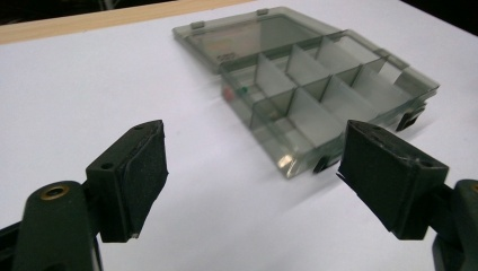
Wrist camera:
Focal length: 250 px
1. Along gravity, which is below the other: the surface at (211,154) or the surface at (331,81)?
The surface at (211,154)
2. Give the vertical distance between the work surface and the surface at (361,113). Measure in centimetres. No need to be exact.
About 3 cm
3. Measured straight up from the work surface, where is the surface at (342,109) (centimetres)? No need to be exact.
About 2 cm
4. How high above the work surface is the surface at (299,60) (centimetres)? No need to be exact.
About 3 cm
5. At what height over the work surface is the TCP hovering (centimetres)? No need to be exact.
About 10 cm
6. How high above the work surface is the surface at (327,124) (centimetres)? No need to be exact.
About 4 cm
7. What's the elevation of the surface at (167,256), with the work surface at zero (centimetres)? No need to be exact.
About 0 cm
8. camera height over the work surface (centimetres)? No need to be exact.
About 19 cm
